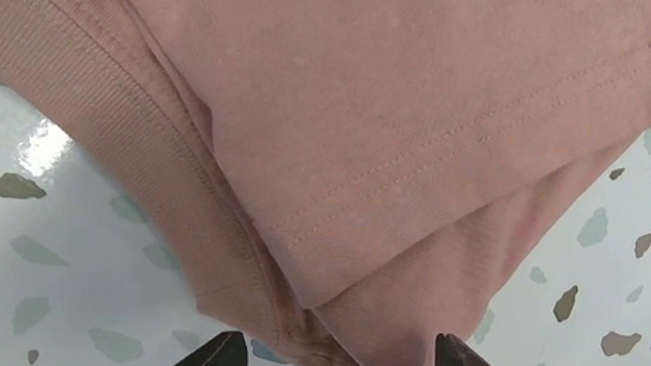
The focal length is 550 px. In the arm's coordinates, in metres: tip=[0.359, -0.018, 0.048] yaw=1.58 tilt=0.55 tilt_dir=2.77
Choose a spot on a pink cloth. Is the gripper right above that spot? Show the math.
Pink cloth: at (352, 106)
Where the gripper would land: (334, 331)
Offset right in the picture ~ 0.009 m
Offset up in the picture ~ 0.060 m
Picture right, in the arm's axes = (cos(yaw), sin(yaw)) = (cos(1.58), sin(1.58)) = (-0.009, 1.000)
Picture up, in the arm's axes = (-sin(yaw), cos(yaw)) = (-1.000, -0.009)
Move = offset right * picture right + offset up * picture up = 0.009 * (-0.009, 1.000) + 0.060 * (-1.000, -0.009) = (-0.060, 0.008) m
Target = tip + move = (0.359, -0.018) + (-0.060, 0.008) = (0.299, -0.010) m
Length of the move = sqrt((-0.060)**2 + 0.008**2) = 0.061 m
Lined up (within 0.02 m)? 0.061 >= 0.02, so no
